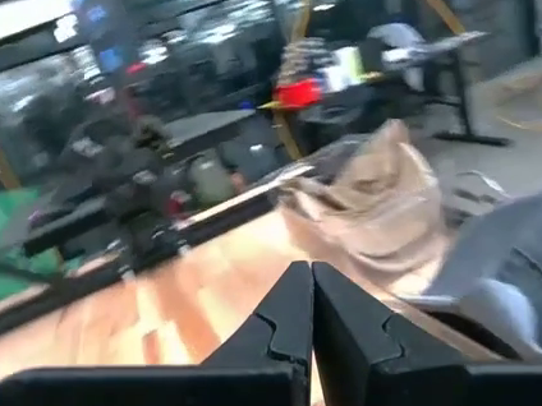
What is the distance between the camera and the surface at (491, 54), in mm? 4497mm
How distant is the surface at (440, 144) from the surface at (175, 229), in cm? 310.1cm
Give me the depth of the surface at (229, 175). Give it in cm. 385.1cm
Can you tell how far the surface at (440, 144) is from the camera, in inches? 134.3in
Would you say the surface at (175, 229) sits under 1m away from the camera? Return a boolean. true
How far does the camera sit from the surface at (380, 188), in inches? 22.3in
